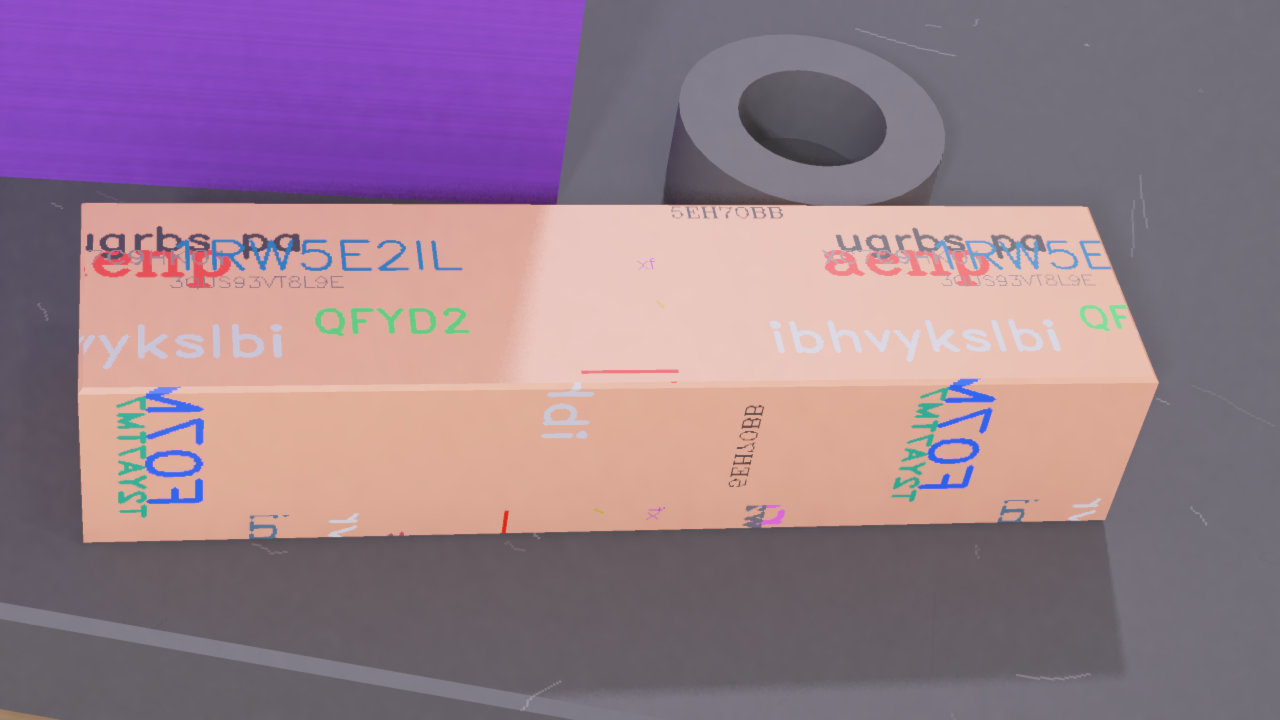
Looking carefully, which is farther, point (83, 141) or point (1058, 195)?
point (1058, 195)

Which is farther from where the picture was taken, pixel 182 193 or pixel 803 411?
pixel 182 193

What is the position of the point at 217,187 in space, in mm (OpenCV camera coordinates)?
(-87, -36, 514)

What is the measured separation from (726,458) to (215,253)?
0.324 ft

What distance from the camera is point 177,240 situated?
1.458 ft

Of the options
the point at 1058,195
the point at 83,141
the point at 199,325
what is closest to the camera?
the point at 199,325

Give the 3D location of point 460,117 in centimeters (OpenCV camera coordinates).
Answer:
(-3.6, -4.9, 50.5)

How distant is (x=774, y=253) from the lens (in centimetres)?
46.3

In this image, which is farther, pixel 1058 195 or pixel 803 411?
pixel 1058 195

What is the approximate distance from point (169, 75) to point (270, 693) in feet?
0.431

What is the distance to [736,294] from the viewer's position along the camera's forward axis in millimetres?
454

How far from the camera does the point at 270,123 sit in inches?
19.81

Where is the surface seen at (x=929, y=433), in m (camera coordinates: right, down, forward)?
(0.053, 0.013, 0.454)

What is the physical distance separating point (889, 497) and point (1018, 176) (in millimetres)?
116

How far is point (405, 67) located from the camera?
49.5cm

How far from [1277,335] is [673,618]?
15.9 cm

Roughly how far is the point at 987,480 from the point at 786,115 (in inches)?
4.56

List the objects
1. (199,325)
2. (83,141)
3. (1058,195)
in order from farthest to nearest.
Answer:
1. (1058,195)
2. (83,141)
3. (199,325)

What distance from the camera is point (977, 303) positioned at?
46.1cm

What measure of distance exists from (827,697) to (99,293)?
5.75 inches

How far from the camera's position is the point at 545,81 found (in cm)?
50.0

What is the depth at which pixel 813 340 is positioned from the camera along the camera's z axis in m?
0.448

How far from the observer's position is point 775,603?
0.454 m
